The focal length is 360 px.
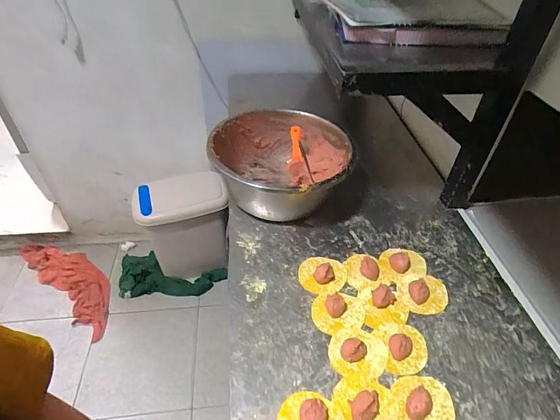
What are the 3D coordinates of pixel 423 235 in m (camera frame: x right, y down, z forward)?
(0.276, 0.050, 0.683)

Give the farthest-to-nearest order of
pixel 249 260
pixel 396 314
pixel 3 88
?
pixel 3 88 > pixel 249 260 > pixel 396 314

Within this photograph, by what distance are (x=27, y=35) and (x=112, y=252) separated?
0.889 meters

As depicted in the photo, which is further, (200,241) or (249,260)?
(200,241)

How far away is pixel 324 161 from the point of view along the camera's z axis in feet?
2.439

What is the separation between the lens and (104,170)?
145.8 cm

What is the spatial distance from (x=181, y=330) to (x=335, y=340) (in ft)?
3.220

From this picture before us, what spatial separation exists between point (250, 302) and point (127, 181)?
109.5 centimetres

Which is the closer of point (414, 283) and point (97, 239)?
point (414, 283)

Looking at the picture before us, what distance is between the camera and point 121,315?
56.34 inches

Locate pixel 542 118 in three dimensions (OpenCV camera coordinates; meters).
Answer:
(0.447, -0.156, 0.603)

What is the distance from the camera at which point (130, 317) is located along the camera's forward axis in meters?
1.426

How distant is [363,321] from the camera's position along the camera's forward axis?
1.832ft

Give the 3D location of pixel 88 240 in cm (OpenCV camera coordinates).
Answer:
(-87.4, 14.0, 164.0)

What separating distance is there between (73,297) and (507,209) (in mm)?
1547

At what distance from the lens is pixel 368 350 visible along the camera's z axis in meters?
0.521

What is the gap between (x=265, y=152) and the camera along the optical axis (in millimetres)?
830

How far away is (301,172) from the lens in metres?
0.785

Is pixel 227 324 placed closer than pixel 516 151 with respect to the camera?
No

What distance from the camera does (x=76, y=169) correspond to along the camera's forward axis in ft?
4.812

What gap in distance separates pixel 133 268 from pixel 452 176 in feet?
4.362

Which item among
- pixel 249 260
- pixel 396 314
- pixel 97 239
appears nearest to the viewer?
pixel 396 314

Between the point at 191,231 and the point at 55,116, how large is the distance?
2.189 ft
